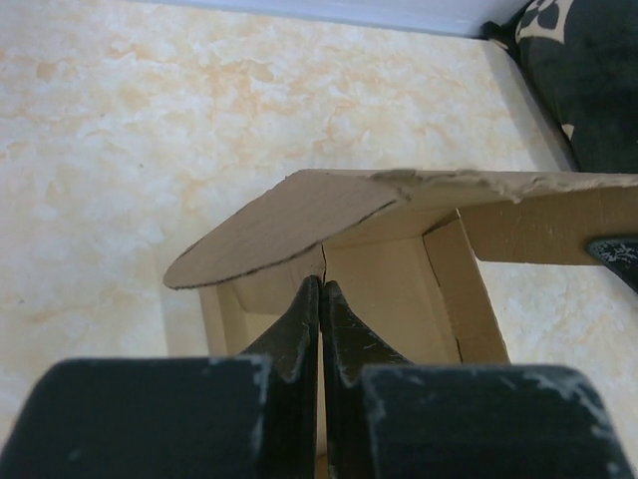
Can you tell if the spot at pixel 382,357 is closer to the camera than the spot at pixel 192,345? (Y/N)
Y
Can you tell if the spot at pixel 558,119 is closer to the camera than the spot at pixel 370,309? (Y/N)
N
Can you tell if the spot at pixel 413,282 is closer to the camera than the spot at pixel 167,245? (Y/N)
N
